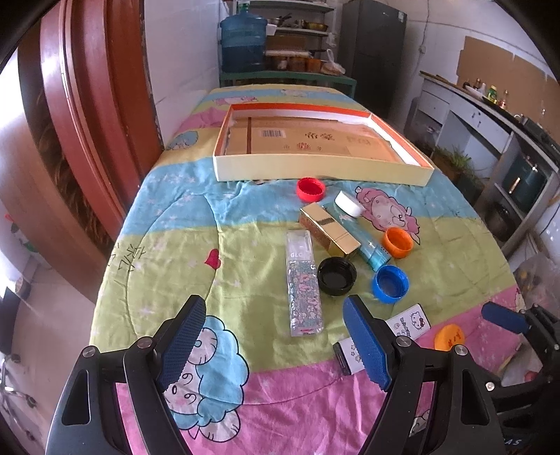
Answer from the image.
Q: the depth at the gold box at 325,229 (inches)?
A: Approx. 7.0 in
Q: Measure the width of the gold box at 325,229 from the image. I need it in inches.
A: Approx. 1.0 in
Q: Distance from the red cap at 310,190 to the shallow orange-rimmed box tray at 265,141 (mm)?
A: Approx. 122 mm
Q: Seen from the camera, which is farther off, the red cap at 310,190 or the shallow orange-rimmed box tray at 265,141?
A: The shallow orange-rimmed box tray
